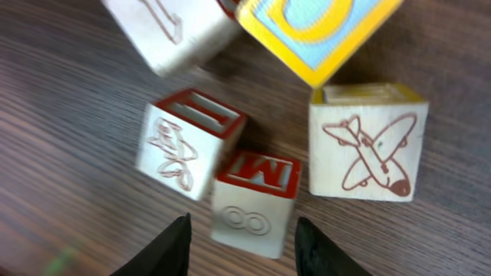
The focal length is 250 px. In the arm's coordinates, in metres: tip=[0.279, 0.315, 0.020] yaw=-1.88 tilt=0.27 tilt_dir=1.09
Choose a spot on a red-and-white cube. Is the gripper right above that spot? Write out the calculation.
Red-and-white cube: pixel (256, 182)
Where the gripper would land: (242, 228)
Gap right in the picture ≈ 0.004 m
Gap up in the picture ≈ 0.019 m
Picture right, in the arm's axes = (cos(yaw), sin(yaw)) = (cos(-1.88), sin(-1.88)) = (-0.304, -0.953)
Picture up, in the arm's axes = (-sin(yaw), cos(yaw)) = (0.953, -0.304)
Move = gap right × picture right + gap up × picture up = 0.004 × (-0.304, -0.953) + 0.019 × (0.953, -0.304) = (0.017, -0.010) m
New position = tip + move = (0.279, 0.315) + (0.017, -0.010) = (0.296, 0.305) m
Distance to move = √(0.017² + (-0.010)²) = 0.01972 m
Lined up (within 0.02 m)? 0.01972 < 0.02, so yes
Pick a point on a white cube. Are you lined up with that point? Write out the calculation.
White cube: pixel (367, 117)
Where the gripper would land: (242, 228)
Gap right in the picture ≈ 0.035 m
Gap up in the picture ≈ 0.048 m
Picture right, in the arm's axes = (cos(yaw), sin(yaw)) = (cos(-1.88), sin(-1.88)) = (-0.304, -0.953)
Picture up, in the arm's axes = (-sin(yaw), cos(yaw)) = (0.953, -0.304)
Move = gap right × picture right + gap up × picture up = 0.035 × (-0.304, -0.953) + 0.048 × (0.953, -0.304) = (0.035, -0.048) m
New position = tip + move = (0.279, 0.315) + (0.035, -0.048) = (0.314, 0.267) m
Distance to move = √(0.035² + (-0.048)²) = 0.059 m
Lined up (within 0.02 m)? 0.059 ≥ 0.02, so no
